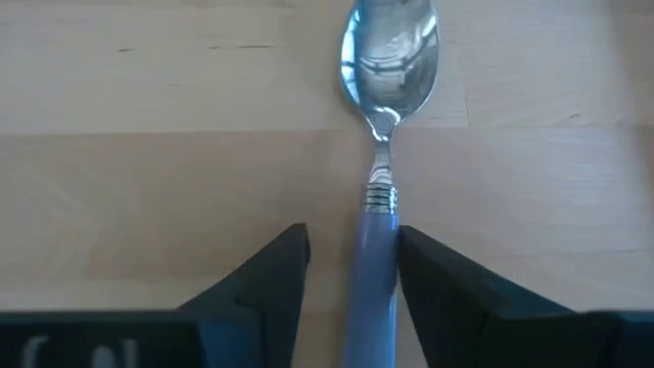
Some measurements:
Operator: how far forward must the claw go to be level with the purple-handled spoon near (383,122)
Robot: 0.5 in
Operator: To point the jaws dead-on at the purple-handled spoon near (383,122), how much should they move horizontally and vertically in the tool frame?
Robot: right by 0.3 in and up by 1.4 in
